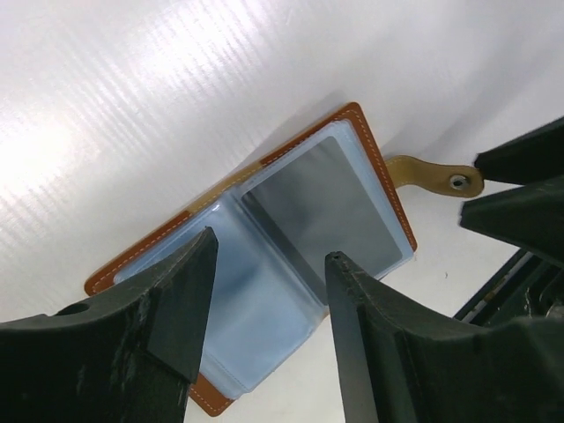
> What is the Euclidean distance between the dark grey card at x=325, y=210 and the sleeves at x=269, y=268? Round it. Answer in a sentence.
The Euclidean distance from the dark grey card at x=325, y=210 to the sleeves at x=269, y=268 measures 0.04 metres.
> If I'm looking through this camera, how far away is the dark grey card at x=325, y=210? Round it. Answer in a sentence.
The dark grey card at x=325, y=210 sits 0.18 metres from the camera.
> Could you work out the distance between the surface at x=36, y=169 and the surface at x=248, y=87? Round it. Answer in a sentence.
The distance of the surface at x=36, y=169 from the surface at x=248, y=87 is about 0.10 metres.
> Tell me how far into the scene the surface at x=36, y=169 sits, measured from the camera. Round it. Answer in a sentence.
Looking through the camera, the surface at x=36, y=169 is about 0.14 metres away.
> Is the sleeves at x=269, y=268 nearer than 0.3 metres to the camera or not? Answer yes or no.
Yes
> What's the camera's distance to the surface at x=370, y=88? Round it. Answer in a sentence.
The range from the camera to the surface at x=370, y=88 is 0.19 metres.
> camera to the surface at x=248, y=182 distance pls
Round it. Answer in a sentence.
The distance between the lens and the surface at x=248, y=182 is 0.16 metres.
